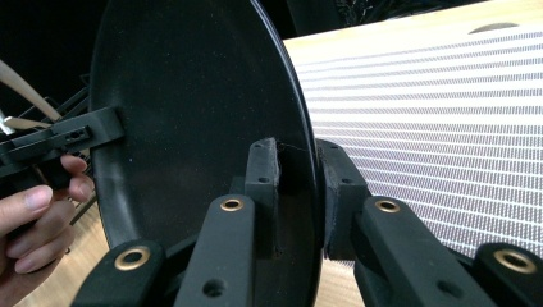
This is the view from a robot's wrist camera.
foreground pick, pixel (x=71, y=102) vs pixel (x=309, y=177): Pixel (x=309, y=177).
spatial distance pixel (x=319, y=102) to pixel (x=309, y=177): 27.9 cm.
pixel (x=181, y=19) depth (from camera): 15.6 cm.
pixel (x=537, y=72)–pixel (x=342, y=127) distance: 17.2 cm.
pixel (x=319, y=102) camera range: 35.5 cm.
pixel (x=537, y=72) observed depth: 24.3 cm.
